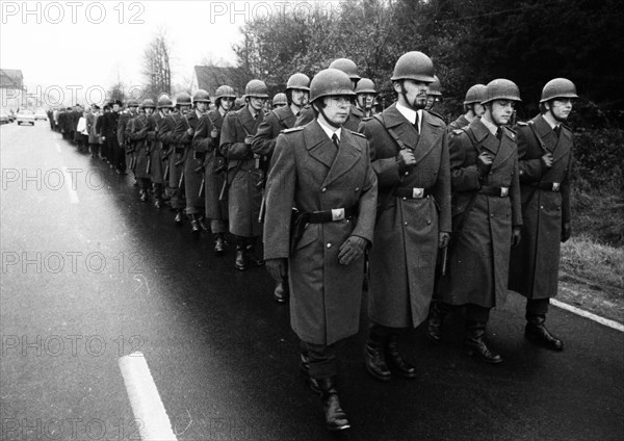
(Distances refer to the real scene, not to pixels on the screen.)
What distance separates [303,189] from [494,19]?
10.2 meters

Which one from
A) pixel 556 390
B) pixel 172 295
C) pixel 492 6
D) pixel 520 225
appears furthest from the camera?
pixel 492 6

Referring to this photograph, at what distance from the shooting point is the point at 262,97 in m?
7.35

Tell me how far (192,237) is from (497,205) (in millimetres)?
5574

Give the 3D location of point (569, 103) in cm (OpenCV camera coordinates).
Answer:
(229, -104, 500)

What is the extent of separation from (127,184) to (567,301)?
1202 cm

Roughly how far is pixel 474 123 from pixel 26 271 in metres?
5.52

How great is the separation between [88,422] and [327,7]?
27.9 m

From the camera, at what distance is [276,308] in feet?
19.3

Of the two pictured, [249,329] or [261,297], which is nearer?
[249,329]

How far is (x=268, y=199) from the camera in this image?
3.76 m

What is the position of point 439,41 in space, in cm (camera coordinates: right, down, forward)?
(355, -500, 1570)

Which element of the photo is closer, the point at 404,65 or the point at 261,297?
the point at 404,65

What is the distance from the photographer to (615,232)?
9188 millimetres

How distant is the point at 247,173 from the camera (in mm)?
7371

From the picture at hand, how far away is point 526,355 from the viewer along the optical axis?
482 cm

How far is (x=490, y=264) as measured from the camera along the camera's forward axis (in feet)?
15.8

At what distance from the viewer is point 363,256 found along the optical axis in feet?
13.0

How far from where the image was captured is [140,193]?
1336 centimetres

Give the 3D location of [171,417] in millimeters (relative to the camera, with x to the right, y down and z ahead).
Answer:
(-917, 1283, 3662)

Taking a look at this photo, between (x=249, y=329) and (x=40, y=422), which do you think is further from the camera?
(x=249, y=329)

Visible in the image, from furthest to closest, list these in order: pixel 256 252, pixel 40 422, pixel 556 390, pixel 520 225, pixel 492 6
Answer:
pixel 492 6 > pixel 256 252 > pixel 520 225 > pixel 556 390 > pixel 40 422

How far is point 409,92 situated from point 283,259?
1.63 m
